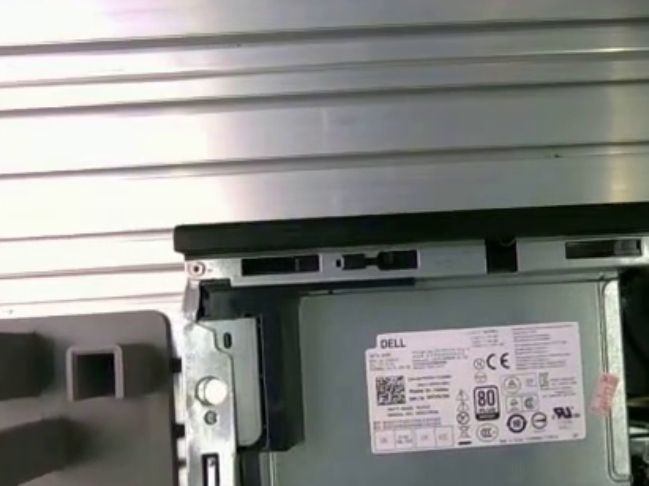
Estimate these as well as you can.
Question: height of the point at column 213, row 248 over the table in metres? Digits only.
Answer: 0.169

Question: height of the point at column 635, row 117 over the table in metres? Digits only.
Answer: 0.000

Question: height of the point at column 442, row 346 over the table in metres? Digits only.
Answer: 0.155

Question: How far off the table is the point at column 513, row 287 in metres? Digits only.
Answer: 0.156

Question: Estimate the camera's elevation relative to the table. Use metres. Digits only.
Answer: 0.379

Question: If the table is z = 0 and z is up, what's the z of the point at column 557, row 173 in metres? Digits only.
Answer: 0.000

